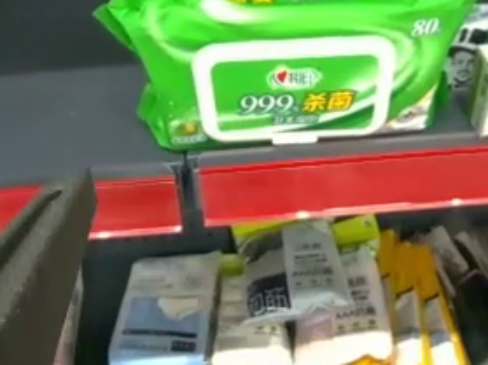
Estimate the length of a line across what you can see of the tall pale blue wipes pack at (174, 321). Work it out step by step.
True size ≈ 11.8 cm
Opposite edges: (120, 315), (210, 325)
Size in pixels = √((210 - 120)² + (325 - 315)²) = 91 px
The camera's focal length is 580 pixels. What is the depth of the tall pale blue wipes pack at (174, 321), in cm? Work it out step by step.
Distance = focal length × true size / size in pixels = 580 × 11.8 / 91 = 75.2 cm
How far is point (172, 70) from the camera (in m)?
0.336
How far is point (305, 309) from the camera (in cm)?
68.7
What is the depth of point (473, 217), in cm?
80.5
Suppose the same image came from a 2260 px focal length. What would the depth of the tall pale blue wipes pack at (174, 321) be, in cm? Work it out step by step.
Distance = focal length × true size / size in pixels = 2260 × 11.8 / 91 = 293.1 cm
